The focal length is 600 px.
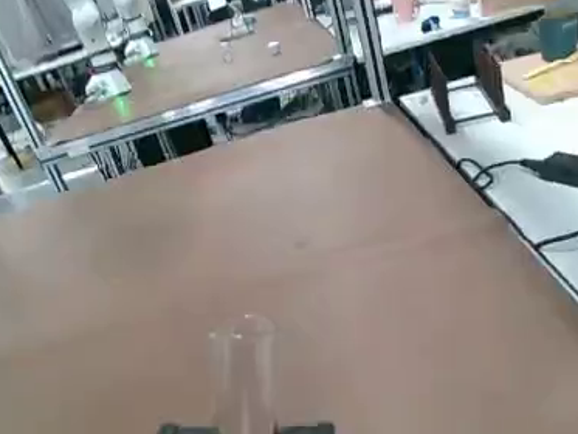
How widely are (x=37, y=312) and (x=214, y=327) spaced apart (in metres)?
0.383

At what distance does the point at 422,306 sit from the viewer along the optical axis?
2.392 ft

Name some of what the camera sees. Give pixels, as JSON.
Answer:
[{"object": "clear glass tube", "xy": [242, 406]}]

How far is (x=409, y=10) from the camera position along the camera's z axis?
2604 mm

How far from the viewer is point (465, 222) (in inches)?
34.97

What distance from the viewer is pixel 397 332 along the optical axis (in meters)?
0.696

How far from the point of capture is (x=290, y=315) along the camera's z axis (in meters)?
0.789

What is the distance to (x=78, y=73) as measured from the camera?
5462 mm

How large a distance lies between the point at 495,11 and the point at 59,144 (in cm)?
167.0

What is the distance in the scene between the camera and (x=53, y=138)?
2.358 metres

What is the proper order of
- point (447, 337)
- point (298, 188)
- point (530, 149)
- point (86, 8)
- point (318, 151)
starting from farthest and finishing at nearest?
point (86, 8)
point (318, 151)
point (298, 188)
point (530, 149)
point (447, 337)

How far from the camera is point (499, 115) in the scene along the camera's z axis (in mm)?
1252

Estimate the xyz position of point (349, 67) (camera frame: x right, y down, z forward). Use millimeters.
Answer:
(217, -533, 2214)

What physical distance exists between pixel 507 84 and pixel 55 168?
1611 millimetres

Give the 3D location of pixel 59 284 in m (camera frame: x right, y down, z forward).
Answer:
(-0.420, 0.124, 1.086)

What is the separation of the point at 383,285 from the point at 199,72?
2218 millimetres

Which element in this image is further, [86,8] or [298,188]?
[86,8]
